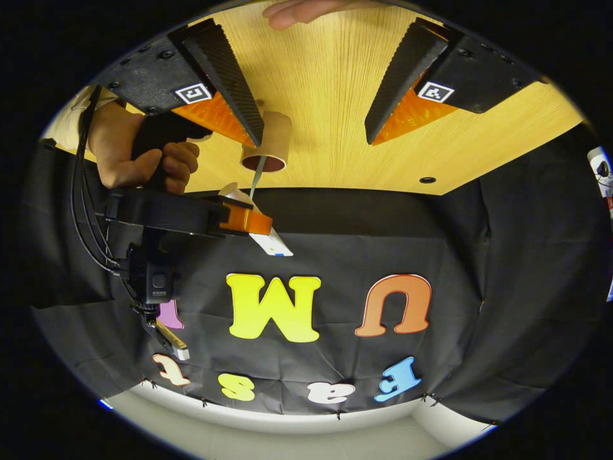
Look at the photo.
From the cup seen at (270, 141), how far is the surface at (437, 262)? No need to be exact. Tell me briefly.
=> Roughly 27 inches in a straight line.
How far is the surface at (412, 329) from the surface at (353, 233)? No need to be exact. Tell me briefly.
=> They're about 19 inches apart.
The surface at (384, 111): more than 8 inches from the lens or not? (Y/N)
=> N
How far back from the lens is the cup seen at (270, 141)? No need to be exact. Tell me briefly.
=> I'd say 10 inches.
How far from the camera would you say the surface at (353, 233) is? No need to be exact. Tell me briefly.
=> It's about 25 inches away.
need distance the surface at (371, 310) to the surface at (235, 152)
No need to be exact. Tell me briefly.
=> ~27 inches
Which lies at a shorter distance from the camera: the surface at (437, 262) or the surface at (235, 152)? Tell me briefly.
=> The surface at (235, 152) is in front.
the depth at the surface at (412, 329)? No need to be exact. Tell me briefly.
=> The surface at (412, 329) sits about 24 inches away.
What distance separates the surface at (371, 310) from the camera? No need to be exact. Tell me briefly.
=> Maybe 25 inches.
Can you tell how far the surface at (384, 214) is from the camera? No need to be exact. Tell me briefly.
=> It's roughly 25 inches from the lens.
